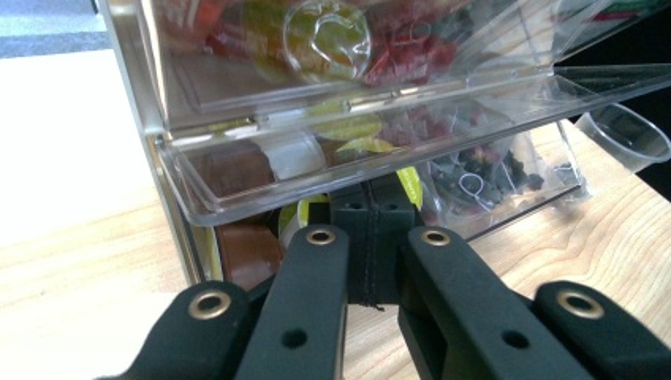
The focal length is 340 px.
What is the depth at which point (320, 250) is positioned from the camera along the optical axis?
74mm

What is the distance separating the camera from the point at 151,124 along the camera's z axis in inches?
4.53

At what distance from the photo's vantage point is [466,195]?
0.803ft

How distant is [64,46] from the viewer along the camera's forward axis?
123.9 cm

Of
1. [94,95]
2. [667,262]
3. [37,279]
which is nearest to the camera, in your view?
[37,279]

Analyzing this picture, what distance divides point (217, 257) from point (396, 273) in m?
0.086

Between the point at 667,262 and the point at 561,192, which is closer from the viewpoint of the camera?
the point at 561,192

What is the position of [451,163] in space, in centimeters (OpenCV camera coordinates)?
(8.9, -1.9, 25.7)

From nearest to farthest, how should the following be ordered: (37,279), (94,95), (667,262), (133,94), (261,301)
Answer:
(261,301) < (133,94) < (37,279) < (94,95) < (667,262)

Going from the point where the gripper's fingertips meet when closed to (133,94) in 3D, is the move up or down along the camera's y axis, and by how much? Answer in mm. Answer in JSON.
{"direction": "up", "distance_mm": 40}

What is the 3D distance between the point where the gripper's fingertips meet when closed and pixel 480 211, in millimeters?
149

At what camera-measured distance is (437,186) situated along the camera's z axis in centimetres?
24.3

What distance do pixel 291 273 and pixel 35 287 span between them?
220mm

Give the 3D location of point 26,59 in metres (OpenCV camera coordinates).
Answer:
(-0.278, -0.118, 0.308)

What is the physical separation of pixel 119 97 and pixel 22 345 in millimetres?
207

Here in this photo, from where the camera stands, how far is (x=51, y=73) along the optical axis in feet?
0.997

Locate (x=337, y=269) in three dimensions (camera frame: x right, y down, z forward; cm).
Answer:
(0.1, 1.6, 6.7)

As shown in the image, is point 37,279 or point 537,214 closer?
point 37,279

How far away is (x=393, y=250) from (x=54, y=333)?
8.20 inches

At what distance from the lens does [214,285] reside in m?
0.065

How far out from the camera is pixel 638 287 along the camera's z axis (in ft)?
0.981

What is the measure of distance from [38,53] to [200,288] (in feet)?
5.217

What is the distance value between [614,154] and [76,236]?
39.3 centimetres

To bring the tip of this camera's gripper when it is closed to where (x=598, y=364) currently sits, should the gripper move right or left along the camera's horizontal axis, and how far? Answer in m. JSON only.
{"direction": "right", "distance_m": 0.027}

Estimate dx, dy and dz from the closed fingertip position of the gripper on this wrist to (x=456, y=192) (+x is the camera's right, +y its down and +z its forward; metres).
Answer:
(0.077, -0.005, 0.132)

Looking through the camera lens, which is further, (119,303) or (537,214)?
(537,214)

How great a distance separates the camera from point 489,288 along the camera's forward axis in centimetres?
6.1
